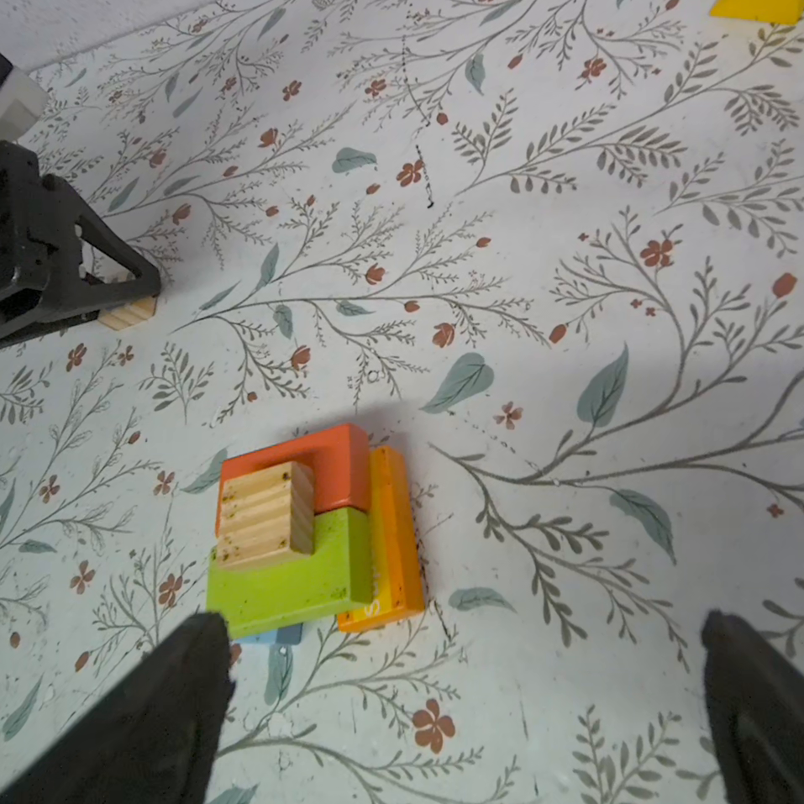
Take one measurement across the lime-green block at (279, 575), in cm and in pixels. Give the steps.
Physical size ≈ 6.3 cm
Edge pixels: (207, 593), (370, 554)
Size in the image = sqrt((370 - 207)^2 + (593 - 554)^2) = 168 px
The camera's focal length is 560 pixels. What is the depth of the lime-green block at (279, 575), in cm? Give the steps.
Depth = focal length * physical size / size in the image = 560 * 6.3 / 168 = 21.0 cm
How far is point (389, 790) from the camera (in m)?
0.18
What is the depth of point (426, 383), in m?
0.25
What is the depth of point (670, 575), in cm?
18.1
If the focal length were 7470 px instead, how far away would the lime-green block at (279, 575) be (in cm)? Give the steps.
Depth = focal length * physical size / size in the image = 7470 * 6.3 / 168 = 280.1 cm
